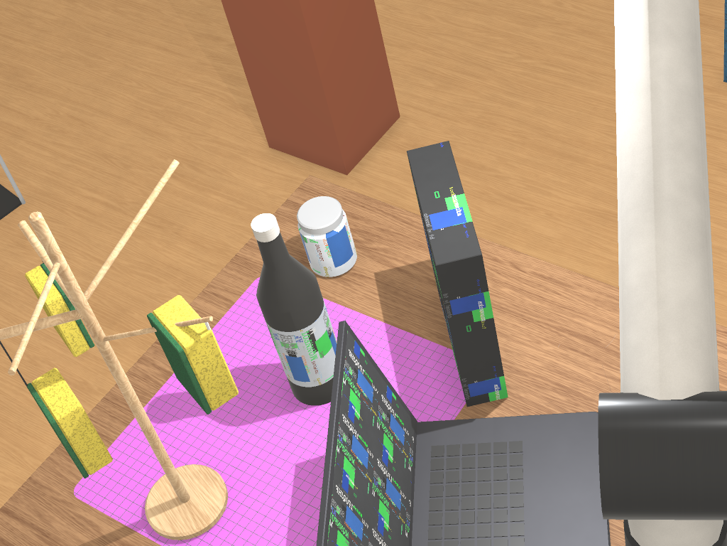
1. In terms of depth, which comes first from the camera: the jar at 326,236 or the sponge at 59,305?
the sponge
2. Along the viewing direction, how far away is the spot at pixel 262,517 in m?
~1.58 m
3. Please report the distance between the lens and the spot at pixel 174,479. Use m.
~1.56 m
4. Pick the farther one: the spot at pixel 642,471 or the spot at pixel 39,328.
the spot at pixel 39,328
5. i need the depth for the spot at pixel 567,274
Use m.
~1.75 m
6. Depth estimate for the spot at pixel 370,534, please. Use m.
~1.40 m
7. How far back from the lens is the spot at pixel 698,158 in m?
~0.90 m
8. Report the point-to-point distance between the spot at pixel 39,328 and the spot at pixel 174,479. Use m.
~0.31 m
